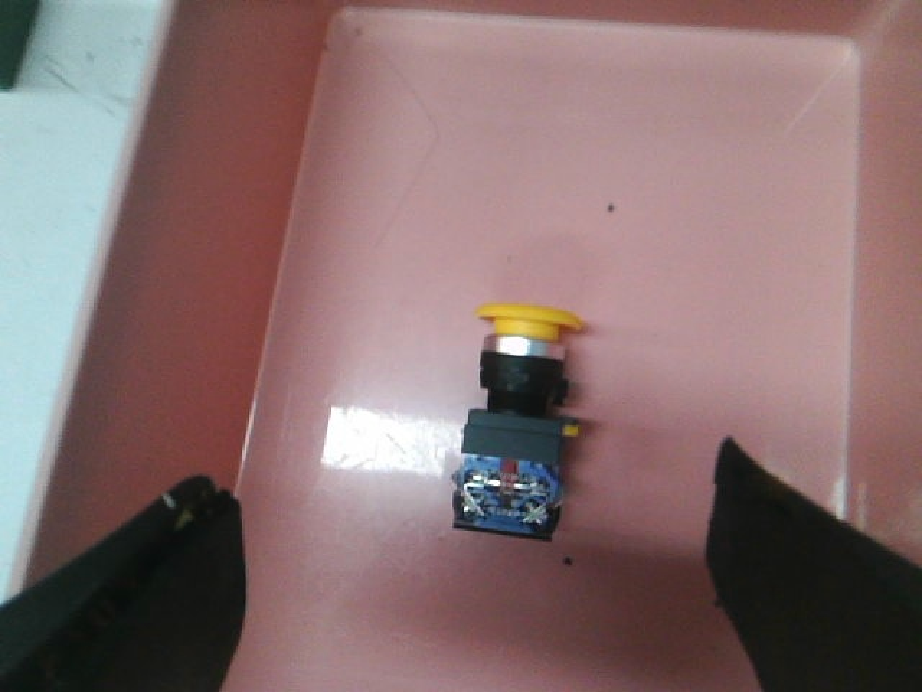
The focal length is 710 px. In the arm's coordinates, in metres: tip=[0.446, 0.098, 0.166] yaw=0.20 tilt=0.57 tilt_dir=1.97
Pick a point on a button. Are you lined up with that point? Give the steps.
Button: pixel (519, 434)
Going straight down, the gripper lands at: (518, 497)
Offset right in the picture ≈ 0.001 m
Offset up in the picture ≈ 0.019 m
Picture right, in the arm's axes = (cos(yaw), sin(yaw)) = (cos(0.20), sin(0.20)) = (0.980, 0.199)
Picture up, in the arm's axes = (-sin(yaw), cos(yaw)) = (-0.199, 0.980)
Move = offset right × picture right + offset up × picture up = 0.001 × (0.980, 0.199) + 0.019 × (-0.199, 0.980) = (-0.003, 0.019) m
Goal = tip + move = (0.446, 0.098) + (-0.003, 0.019) = (0.443, 0.117) m
Length of the move = √((-0.003)² + 0.019²) = 0.019 m
Lined up (within 0.02 m)? 0.019 < 0.02, so yes
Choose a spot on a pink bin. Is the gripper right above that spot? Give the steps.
Pink bin: pixel (649, 189)
Going straight down, the gripper lands at: (518, 497)
Offset right in the picture ≈ 0.052 m
Offset up in the picture ≈ 0.112 m
Picture right, in the arm's axes = (cos(yaw), sin(yaw)) = (cos(0.20), sin(0.20)) = (0.980, 0.199)
Picture up, in the arm's axes = (-sin(yaw), cos(yaw)) = (-0.199, 0.980)
Move = offset right × picture right + offset up × picture up = 0.052 × (0.980, 0.199) + 0.112 × (-0.199, 0.980) = (0.029, 0.120) m
Goal = tip + move = (0.446, 0.098) + (0.029, 0.120) = (0.475, 0.218) m
Length of the move = √(0.029² + 0.120²) = 0.123 m
Lined up (within 0.02 m)? 0.123 ≥ 0.02, so no
